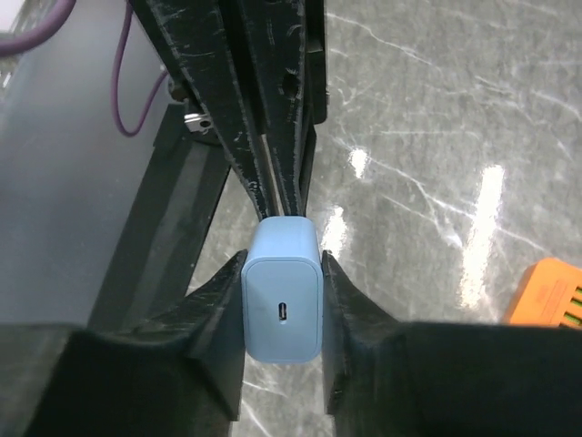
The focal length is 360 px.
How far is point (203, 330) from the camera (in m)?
0.074
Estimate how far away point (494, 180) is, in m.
0.342
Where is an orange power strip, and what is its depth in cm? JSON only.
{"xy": [548, 296], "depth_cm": 27.7}
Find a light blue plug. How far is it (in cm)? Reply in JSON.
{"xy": [282, 275], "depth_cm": 11.7}
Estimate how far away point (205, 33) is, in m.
0.122
